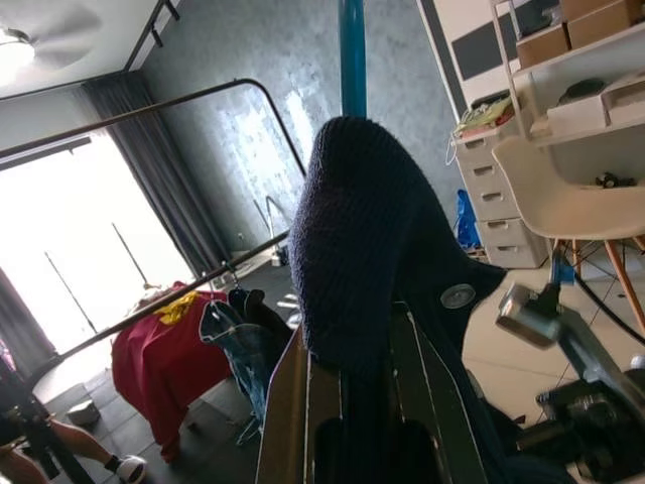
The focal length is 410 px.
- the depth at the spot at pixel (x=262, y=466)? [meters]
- Its depth is about 0.062 m.
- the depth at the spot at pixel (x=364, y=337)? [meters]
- Its depth is about 0.074 m.
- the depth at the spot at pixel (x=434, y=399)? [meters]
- Its depth is about 0.067 m.
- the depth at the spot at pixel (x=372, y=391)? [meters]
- Its depth is about 0.073 m.
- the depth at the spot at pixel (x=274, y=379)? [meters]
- Its depth is about 0.074 m.
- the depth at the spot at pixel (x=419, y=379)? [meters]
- Its depth is about 0.070 m.
